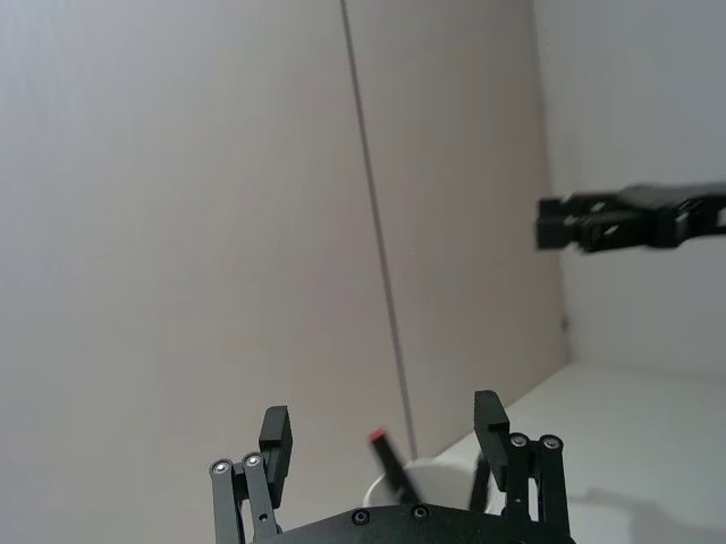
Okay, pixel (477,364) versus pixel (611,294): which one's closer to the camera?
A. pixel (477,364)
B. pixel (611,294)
A
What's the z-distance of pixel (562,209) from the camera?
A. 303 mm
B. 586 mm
A
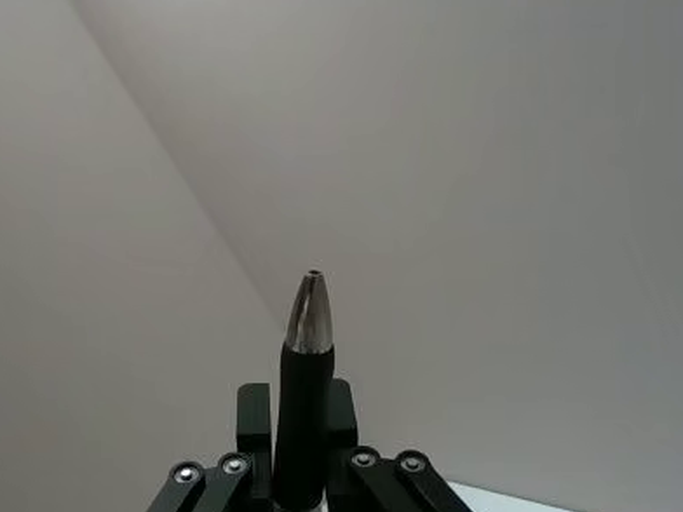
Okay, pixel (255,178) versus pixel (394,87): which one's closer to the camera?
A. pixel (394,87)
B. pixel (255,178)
A
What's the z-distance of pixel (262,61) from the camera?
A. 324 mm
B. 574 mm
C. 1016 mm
B
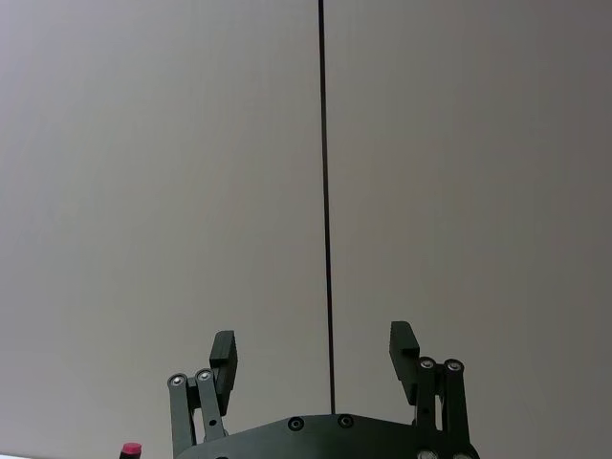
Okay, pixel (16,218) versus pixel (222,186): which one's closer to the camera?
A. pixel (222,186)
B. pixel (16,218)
A
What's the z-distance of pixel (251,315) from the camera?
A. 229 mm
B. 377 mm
B
